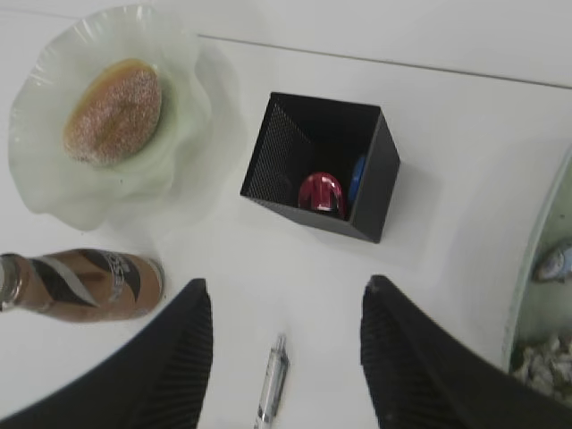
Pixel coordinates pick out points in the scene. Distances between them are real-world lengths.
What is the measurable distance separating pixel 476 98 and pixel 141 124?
0.287 metres

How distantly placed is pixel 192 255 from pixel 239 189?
7.2 cm

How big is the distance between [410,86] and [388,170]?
3.62 inches

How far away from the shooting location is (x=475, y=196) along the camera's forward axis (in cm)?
32.2

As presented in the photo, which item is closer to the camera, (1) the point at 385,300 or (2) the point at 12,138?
(1) the point at 385,300

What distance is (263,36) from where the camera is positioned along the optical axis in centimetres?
41.9

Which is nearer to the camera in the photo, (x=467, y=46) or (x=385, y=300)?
(x=385, y=300)

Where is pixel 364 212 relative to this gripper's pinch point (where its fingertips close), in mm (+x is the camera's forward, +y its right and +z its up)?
(145, 47, 16)

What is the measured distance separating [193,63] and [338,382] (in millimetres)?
287

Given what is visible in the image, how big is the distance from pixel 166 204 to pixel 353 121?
21.4cm

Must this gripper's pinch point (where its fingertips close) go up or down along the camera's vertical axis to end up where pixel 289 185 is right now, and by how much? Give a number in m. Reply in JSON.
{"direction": "up", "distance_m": 0.035}

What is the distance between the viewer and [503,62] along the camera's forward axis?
33.5cm

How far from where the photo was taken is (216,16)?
44.4cm

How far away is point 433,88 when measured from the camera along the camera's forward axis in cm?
35.0

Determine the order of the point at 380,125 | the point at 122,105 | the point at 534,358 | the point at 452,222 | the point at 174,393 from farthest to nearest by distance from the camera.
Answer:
the point at 122,105 → the point at 452,222 → the point at 534,358 → the point at 380,125 → the point at 174,393

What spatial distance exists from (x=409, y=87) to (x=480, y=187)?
0.098 metres

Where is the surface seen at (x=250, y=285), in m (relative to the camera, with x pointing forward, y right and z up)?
(0.367, -0.031, -0.074)

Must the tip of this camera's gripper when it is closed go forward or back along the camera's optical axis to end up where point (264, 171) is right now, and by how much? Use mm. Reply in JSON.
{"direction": "forward", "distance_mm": 167}

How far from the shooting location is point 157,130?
0.434 metres

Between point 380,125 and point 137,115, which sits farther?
point 137,115

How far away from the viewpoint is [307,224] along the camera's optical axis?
350 mm

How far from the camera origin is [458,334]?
30.7 cm

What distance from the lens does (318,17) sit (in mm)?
402

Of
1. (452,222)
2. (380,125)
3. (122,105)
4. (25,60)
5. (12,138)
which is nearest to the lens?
(380,125)

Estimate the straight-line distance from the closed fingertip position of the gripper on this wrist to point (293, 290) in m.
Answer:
0.238

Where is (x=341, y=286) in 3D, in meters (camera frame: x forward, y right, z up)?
(0.341, 0.042, -0.069)

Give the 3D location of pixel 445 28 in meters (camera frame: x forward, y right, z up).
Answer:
(0.357, 0.127, 0.137)
